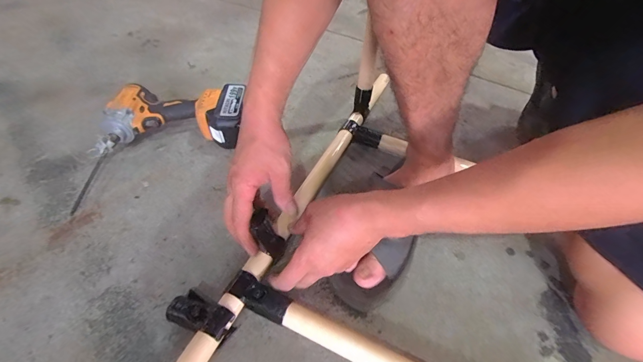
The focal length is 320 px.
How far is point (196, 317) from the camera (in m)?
0.359
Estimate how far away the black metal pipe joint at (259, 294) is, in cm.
38.9
